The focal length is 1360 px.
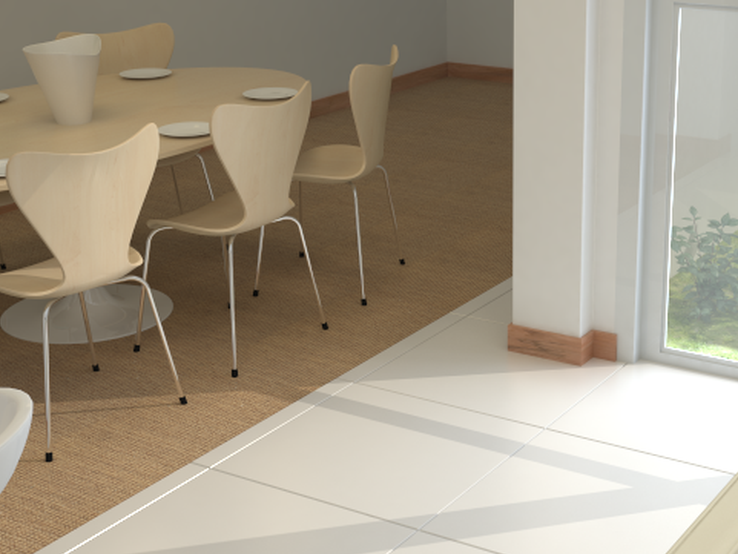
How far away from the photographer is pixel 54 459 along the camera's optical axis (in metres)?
4.00

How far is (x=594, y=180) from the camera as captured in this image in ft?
14.3

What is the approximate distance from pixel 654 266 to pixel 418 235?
1.72 m

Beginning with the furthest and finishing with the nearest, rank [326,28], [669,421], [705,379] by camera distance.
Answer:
[326,28], [705,379], [669,421]

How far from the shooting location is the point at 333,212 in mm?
6327

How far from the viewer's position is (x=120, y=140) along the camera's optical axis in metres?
4.59

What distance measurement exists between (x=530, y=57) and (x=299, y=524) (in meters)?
1.67

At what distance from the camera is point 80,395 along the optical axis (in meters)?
4.43

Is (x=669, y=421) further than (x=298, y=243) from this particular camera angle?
No

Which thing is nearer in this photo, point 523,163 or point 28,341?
point 523,163

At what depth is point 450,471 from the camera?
381 cm

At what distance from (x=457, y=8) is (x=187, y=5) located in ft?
8.45

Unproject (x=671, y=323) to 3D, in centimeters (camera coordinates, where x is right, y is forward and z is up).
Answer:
(100, 444, -15)

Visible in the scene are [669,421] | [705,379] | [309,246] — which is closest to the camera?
[669,421]

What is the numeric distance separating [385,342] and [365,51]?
4184mm

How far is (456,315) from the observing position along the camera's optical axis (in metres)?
4.98

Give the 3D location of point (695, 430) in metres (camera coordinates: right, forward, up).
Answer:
(0.98, 3.99, -0.46)

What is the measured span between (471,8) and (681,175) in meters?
5.16

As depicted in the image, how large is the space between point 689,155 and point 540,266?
0.62 meters

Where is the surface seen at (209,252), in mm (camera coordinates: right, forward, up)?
(-665, 5809, 103)

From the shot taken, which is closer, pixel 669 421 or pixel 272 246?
pixel 669 421

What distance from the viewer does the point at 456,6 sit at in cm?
925

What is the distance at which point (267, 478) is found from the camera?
12.5 ft
